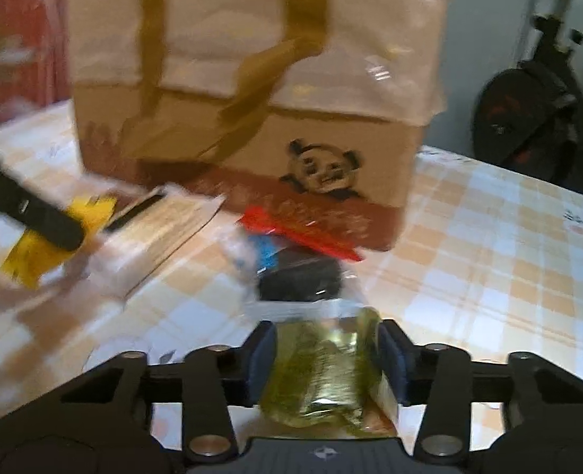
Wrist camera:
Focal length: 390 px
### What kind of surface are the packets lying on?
A light wooden tabletop

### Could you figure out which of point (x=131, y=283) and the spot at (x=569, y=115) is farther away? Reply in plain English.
That would be the spot at (x=569, y=115).

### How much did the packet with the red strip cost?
The photo doesn't show a price, so I can't tell what it cost.

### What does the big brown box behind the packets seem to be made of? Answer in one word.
Cardboard

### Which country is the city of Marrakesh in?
Marrakesh is in Morocco.

